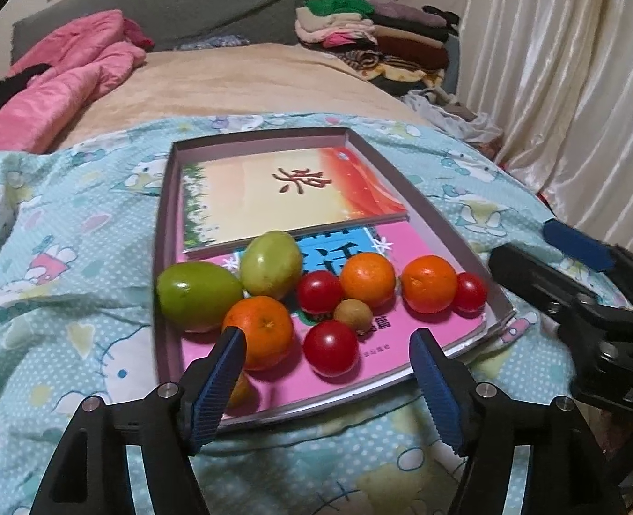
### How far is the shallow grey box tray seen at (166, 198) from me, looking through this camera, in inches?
8.8 inches

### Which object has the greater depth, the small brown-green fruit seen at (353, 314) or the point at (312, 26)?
the point at (312, 26)

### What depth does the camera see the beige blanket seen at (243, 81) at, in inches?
23.9 inches

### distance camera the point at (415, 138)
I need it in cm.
44.6 centimeters

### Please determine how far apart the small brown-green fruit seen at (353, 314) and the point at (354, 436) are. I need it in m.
0.072 meters

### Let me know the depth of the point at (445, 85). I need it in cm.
141.0 centimeters

